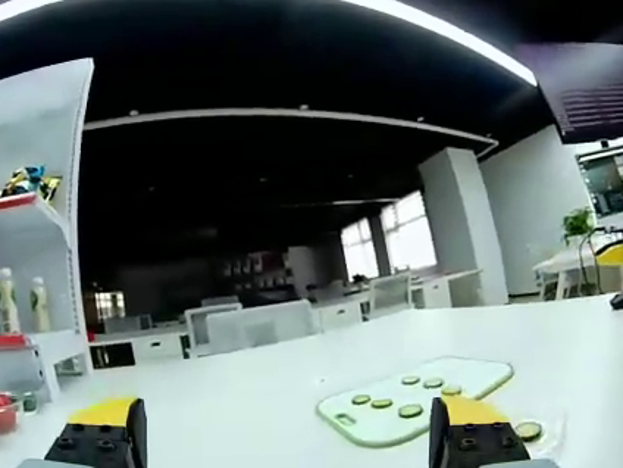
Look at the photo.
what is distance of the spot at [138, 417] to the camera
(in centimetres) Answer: 8 centimetres
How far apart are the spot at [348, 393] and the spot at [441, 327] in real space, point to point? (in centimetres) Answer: 50 centimetres
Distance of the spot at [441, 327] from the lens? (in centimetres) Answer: 83 centimetres
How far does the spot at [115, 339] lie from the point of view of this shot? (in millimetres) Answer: 2106 millimetres
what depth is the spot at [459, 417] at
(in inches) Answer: 3 inches
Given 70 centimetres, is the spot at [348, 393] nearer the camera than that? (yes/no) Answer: yes
